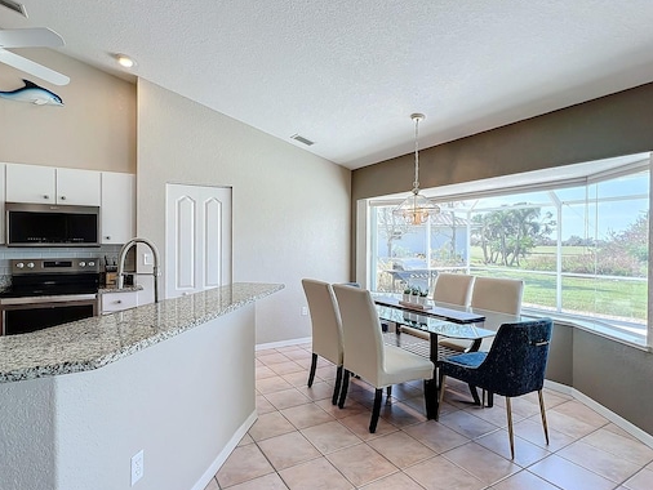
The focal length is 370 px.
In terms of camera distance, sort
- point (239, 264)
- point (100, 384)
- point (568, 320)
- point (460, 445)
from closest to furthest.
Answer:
point (100, 384) → point (460, 445) → point (568, 320) → point (239, 264)

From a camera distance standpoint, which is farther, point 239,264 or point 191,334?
point 239,264

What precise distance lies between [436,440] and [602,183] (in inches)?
108

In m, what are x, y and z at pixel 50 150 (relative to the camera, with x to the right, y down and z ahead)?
(-3.04, -1.04, 3.84)

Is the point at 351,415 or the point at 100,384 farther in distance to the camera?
the point at 351,415

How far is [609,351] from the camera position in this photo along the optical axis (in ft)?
10.4

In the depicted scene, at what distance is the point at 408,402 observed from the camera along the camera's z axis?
3.33 meters

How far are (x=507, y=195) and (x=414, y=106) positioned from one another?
188 centimetres

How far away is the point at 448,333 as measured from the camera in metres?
3.00

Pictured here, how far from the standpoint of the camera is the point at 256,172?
4690mm

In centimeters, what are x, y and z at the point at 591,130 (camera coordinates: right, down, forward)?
(199, -87, 301)

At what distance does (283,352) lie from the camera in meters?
4.64

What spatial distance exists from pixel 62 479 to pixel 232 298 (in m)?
1.17

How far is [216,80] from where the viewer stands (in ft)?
11.7

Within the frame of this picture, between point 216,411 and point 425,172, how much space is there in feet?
11.4

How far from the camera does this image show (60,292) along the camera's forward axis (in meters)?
3.53

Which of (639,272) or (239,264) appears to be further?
(239,264)

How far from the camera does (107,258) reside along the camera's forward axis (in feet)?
13.6

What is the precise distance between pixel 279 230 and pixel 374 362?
2555 mm

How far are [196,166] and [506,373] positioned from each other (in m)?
3.65

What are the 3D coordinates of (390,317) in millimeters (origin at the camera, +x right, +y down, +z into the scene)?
(556, 655, 3441)

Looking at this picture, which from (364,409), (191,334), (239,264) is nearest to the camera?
(191,334)

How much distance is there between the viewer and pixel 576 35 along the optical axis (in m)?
2.27
